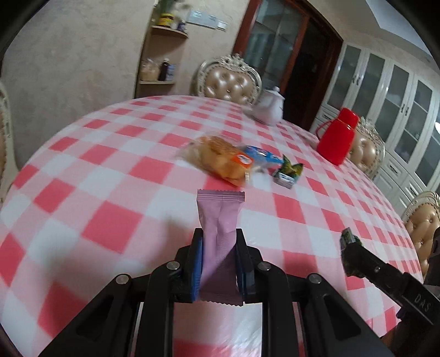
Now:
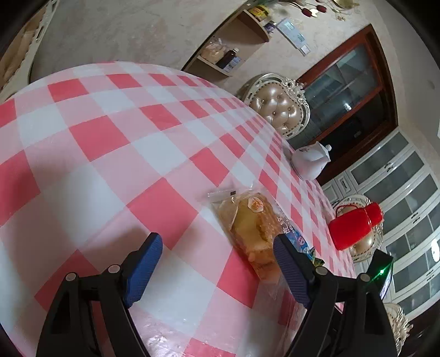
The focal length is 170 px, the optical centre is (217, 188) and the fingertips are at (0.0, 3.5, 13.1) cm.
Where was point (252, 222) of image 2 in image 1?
[208, 150]
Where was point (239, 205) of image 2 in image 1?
[198, 147]
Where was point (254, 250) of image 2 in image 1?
[220, 167]
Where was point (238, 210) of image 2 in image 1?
[198, 150]
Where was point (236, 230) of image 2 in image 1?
[203, 162]
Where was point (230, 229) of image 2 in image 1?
[201, 164]
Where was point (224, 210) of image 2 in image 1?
[191, 156]
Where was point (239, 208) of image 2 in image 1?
[198, 149]
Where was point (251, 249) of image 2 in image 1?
[217, 167]
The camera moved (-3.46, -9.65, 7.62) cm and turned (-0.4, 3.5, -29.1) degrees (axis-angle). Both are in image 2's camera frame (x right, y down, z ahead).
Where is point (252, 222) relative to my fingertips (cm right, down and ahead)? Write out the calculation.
In image 1: (208, 150)
Lens distortion: small
With the camera's turn undone = (208, 150) rotated by (0.4, -3.5, 29.1) degrees = (218, 147)
Shift in y = 147 − 222 = -75 px
Pixels from centre = 147 − 188 = -41 px
Depth = (focal length × move down − pixels from centre × move ahead) / shift = (170 × (-9.65) − (-41) × 7.62) / (-75) = (-1640.5 − (-312.42)) / (-75) = -1328.08 / (-75) = 17.7 cm
Right of the camera ≈ 3.8 cm
Down from the camera ≈ 3.6 cm
Offset = (right, down, depth) − fingertips = (3.8, 3.6, 17.7) − (0.0, 3.5, 13.1) = (3.8, 0.1, 4.6) cm
If I closed now, would that point be between the fingertips? no
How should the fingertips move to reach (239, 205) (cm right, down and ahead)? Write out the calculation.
In image 1: (198, 147)
Lens distortion: small
With the camera's turn undone = (198, 147) rotated by (0.4, -3.5, 29.1) degrees = (211, 139)
Shift in y = 139 − 205 = -66 px
Pixels from centre = 139 − 188 = -49 px
Depth = (focal length × move down − pixels from centre × move ahead) / shift = (170 × (-9.65) − (-49) × 7.62) / (-66) = (-1640.5 − (-373.38)) / (-66) = -1267.12 / (-66) = 19.2 cm
Right of the camera = (x − centre x) × depth / focal length = (239 − 217) × 19.2 / 170 = 2.5 cm
Down from the camera = (y − centre y) × depth / focal length = (205 − 188) × 19.2 / 170 = 1.9 cm
Offset = (right, down, depth) − fingertips = (2.5, 1.9, 19.2) − (0.0, 3.5, 13.1) = (2.5, -1.6, 6.1) cm
If I closed now, would that point be between the fingertips? no
